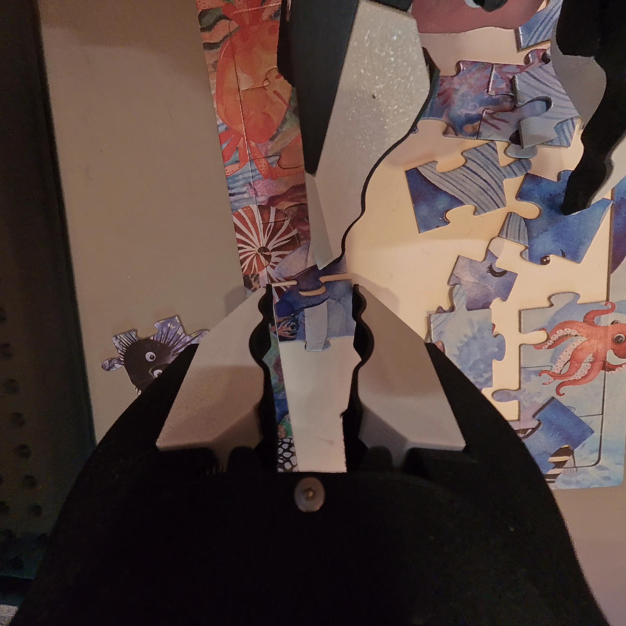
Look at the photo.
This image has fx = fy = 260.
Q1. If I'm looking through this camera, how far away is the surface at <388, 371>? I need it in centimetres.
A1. around 8.2 cm

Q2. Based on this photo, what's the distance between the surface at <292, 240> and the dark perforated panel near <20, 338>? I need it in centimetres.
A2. around 16.8 cm

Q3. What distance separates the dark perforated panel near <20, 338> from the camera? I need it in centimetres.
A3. around 15.3 cm

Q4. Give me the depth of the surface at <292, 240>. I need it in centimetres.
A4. around 15.3 cm

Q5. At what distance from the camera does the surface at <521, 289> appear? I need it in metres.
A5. around 0.150 m

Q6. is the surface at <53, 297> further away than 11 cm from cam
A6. yes

